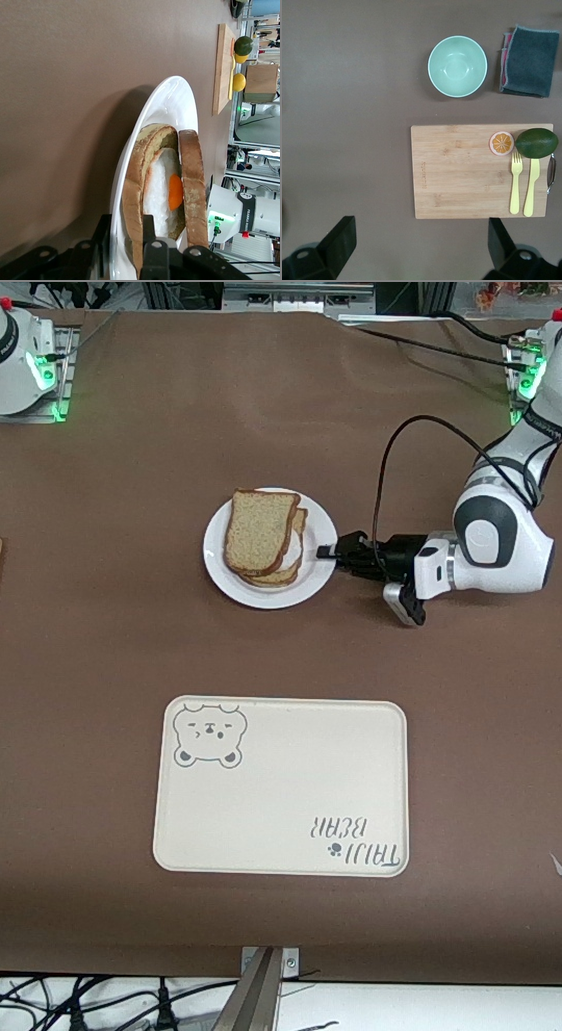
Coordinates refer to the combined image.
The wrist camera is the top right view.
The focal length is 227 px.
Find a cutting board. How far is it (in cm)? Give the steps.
Location: (461, 171)
Edge pixels: (481, 124), (483, 218)
Size in the image = sqrt((483 - 481)^2 + (218 - 124)^2) = 94 px
Physical size: about 23.9 cm
Depth = focal length * physical size / size in the image = 227 * 23.9 / 94 = 57.7 cm
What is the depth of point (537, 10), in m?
0.481
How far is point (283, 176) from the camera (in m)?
0.570
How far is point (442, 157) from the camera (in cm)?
53.8
